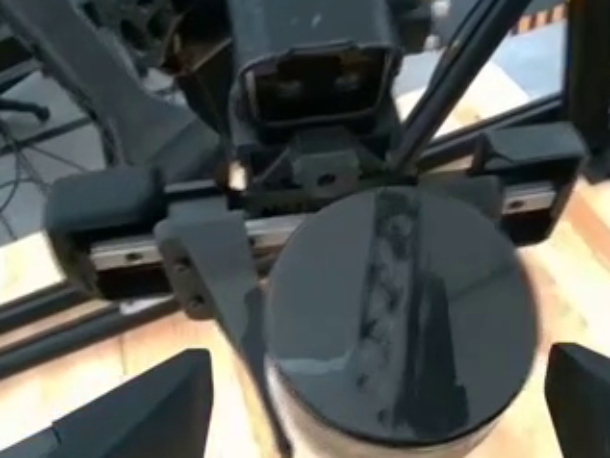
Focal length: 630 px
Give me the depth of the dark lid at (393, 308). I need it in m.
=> 0.103
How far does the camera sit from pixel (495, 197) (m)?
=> 0.210
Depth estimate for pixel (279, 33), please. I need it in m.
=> 0.180
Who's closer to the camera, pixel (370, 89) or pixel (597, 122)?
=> pixel (370, 89)
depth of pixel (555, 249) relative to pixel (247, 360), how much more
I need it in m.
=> 0.318
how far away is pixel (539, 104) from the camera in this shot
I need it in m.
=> 0.605
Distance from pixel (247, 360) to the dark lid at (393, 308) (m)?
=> 0.100
